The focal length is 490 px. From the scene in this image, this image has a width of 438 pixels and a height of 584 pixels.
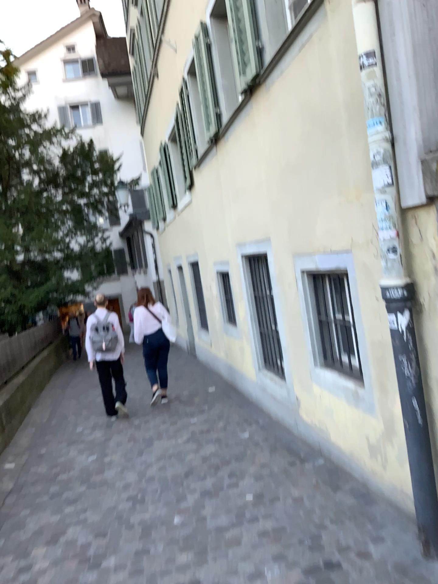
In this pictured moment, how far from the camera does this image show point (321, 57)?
2.89m

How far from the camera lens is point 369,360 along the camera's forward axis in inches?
117

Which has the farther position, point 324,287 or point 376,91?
point 324,287

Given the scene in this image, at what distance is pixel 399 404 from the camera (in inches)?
95.7

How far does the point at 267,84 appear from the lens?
3846mm

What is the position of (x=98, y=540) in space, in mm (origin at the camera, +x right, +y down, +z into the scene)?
(-780, 1659, 3186)

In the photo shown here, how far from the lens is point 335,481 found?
11.1ft

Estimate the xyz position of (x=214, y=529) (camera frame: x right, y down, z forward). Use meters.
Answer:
(-0.02, 1.50, 3.02)

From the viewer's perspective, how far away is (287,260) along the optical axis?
4.05 m

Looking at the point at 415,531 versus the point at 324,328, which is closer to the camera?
the point at 415,531

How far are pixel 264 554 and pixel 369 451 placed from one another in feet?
3.11

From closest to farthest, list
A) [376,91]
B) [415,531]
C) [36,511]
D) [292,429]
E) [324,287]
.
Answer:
[376,91]
[415,531]
[324,287]
[36,511]
[292,429]

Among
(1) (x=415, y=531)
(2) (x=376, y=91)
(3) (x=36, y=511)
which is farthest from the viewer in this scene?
(3) (x=36, y=511)

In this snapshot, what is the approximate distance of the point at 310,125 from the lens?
3.20 m

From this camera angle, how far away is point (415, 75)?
6.90 feet

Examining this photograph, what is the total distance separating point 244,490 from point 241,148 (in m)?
3.08

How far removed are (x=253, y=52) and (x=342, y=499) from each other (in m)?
3.39

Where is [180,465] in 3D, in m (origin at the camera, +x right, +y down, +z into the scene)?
(-0.33, 1.56, 4.25)

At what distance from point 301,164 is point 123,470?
3063 mm

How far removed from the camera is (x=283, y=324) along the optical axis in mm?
4430

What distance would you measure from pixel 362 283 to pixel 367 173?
0.65 metres

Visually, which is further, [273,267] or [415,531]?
[273,267]

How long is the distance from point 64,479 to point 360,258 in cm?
341
